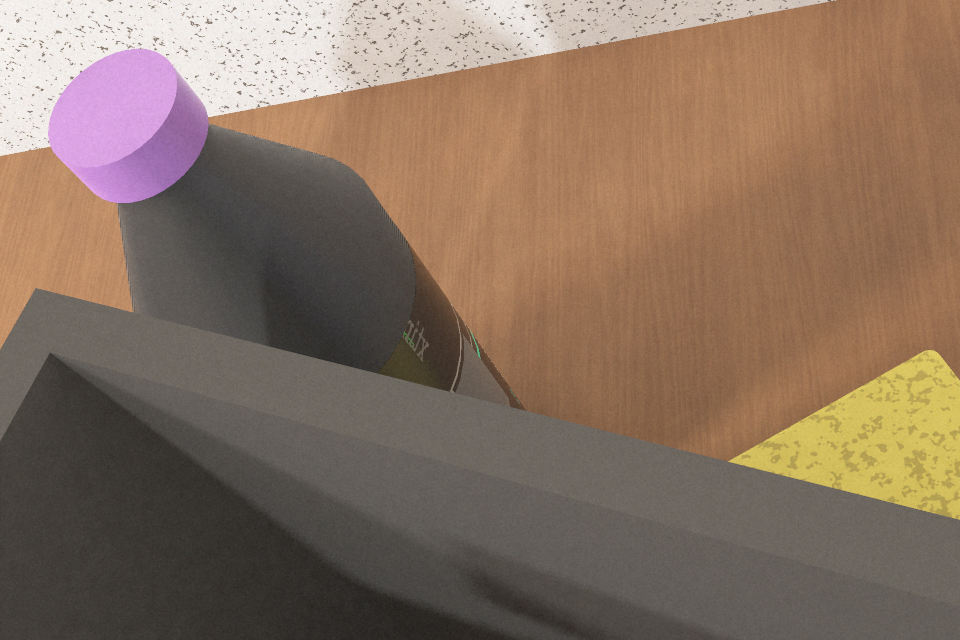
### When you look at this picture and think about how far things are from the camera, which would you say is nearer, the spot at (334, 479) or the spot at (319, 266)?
The spot at (334, 479).

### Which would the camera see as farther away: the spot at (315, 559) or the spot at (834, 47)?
The spot at (834, 47).

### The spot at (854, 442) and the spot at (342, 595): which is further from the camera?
The spot at (854, 442).

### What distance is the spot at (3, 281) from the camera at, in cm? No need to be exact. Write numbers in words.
Fifty-seven centimetres.

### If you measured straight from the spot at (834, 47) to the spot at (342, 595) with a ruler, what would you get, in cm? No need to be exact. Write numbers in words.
Twenty-eight centimetres.

